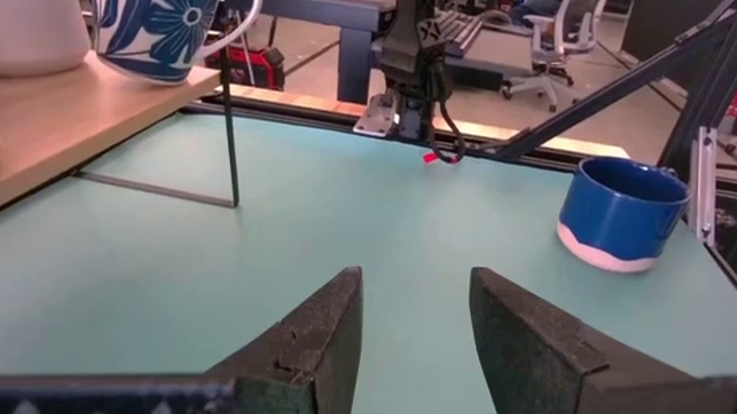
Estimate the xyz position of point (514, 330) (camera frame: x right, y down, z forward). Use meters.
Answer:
(0.027, 0.023, 0.078)

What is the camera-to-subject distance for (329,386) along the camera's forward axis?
6.7 centimetres

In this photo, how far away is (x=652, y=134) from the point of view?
2.996 meters

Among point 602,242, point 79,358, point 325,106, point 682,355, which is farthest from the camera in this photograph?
point 325,106

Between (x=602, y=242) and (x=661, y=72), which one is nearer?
(x=602, y=242)

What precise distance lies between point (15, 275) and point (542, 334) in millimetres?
435

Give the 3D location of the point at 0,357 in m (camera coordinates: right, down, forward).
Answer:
(-0.250, 0.102, 0.296)

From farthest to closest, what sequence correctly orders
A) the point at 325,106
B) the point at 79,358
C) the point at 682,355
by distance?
1. the point at 325,106
2. the point at 682,355
3. the point at 79,358

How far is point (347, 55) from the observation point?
104.8 centimetres

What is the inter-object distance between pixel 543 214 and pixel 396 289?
0.233m

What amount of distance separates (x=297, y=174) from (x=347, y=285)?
0.462 m

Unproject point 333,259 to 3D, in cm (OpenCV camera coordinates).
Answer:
(-3.3, 5.0, 41.2)

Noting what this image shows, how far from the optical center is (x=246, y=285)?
0.374 meters

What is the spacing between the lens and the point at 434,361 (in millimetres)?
323

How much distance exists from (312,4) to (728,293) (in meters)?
0.939

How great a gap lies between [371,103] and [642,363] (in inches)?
28.61

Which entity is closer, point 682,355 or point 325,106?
point 682,355

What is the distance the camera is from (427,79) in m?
0.587

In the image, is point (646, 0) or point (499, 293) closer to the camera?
point (499, 293)

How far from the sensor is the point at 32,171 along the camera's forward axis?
0.231 meters

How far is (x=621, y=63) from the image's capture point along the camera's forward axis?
4.085 metres

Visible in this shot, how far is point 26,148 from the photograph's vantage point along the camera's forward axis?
0.243m

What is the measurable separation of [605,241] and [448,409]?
24.7cm
